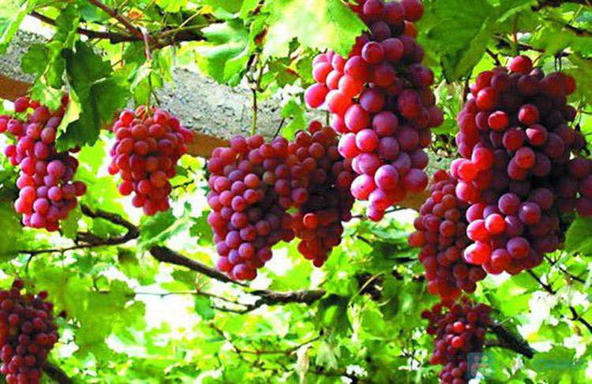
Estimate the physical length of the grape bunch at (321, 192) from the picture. 0.19 meters
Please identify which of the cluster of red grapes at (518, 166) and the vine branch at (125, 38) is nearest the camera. the cluster of red grapes
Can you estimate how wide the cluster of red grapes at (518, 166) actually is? 0.15 meters
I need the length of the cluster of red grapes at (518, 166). 0.23 meters
